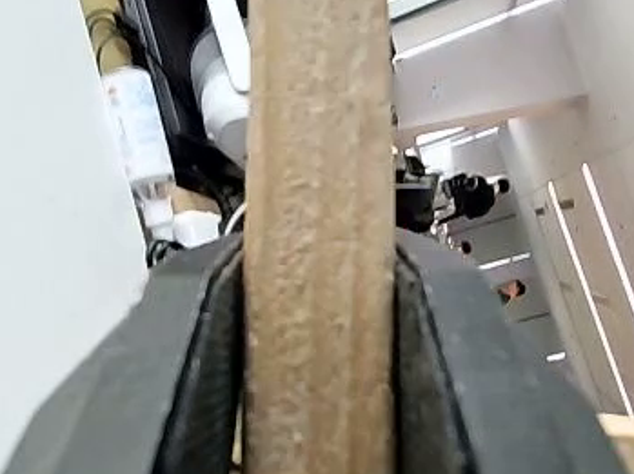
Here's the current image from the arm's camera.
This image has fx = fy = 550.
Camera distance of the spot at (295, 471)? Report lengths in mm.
Approximately 74 millimeters

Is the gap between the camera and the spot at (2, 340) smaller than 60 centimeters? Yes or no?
Yes

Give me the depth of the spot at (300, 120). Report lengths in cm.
Approximately 7.5 centimeters

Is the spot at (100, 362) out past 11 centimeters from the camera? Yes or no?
No

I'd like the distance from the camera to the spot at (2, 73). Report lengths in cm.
Approximately 32.2 centimeters

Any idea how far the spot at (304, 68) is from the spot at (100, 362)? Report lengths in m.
Approximately 0.046 meters

